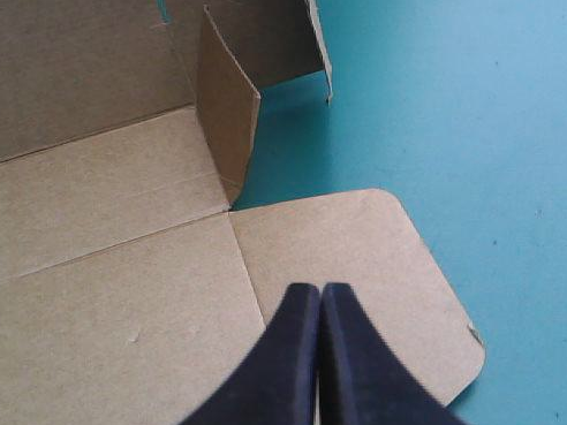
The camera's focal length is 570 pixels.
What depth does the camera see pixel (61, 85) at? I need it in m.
0.382 m
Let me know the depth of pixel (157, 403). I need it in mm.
291 mm
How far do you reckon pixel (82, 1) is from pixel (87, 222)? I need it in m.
0.136 m
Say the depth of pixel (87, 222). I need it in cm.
36.6 cm
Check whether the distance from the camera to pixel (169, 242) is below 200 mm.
no
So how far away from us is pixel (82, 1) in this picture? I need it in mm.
348 mm
